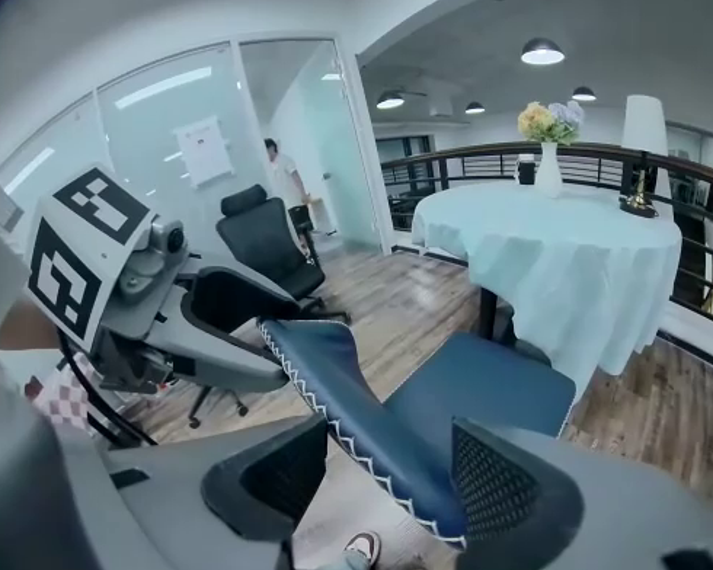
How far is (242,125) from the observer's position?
1447mm

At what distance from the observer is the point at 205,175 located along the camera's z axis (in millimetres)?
1426

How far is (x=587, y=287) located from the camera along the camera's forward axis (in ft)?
1.046

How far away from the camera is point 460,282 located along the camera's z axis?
161.4cm

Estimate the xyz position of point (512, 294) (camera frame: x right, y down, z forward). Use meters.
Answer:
(0.378, 0.016, 0.454)

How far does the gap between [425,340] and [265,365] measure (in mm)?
1189

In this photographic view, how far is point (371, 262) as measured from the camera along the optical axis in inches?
96.71

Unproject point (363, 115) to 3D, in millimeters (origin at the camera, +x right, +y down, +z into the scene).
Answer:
(17, -1625, 1867)

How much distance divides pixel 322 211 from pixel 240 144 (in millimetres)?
1884

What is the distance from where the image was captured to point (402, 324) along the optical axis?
4.545 ft

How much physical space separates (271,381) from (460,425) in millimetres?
116

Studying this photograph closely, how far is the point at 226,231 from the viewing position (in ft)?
4.811

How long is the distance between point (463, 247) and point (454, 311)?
954 millimetres

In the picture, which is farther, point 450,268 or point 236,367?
point 450,268

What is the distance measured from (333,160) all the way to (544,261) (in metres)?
2.585

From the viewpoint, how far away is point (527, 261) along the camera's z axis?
0.388 metres

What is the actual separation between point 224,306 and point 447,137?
7.039 metres

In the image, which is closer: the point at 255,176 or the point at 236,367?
the point at 236,367

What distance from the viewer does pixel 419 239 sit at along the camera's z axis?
794 mm

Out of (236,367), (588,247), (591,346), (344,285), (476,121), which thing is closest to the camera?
(236,367)

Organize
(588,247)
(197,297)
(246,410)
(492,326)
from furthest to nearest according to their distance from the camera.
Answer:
1. (246,410)
2. (492,326)
3. (588,247)
4. (197,297)

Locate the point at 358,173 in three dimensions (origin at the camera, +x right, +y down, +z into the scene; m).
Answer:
(0.001, -1.158, 2.198)

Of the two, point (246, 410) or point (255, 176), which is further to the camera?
point (255, 176)
